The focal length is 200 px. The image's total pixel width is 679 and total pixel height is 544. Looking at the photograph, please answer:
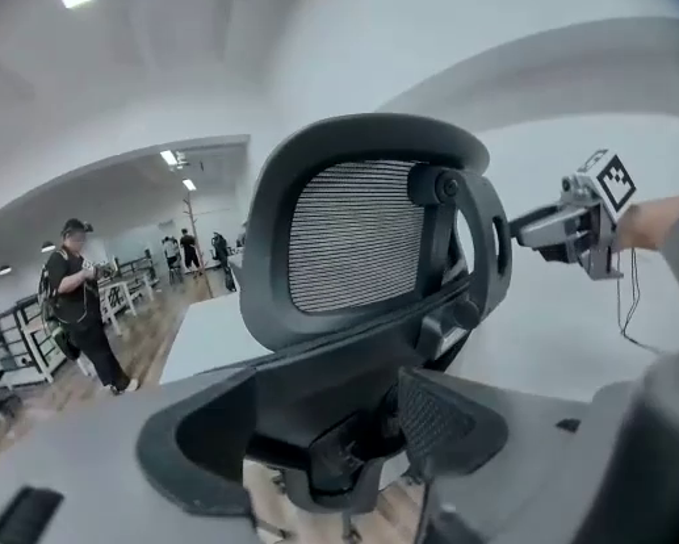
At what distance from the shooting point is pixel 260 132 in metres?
2.070

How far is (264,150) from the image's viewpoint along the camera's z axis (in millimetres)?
2159

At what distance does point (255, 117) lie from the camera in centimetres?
198.2

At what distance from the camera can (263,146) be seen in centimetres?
213.9

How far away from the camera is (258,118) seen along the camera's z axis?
2005 mm
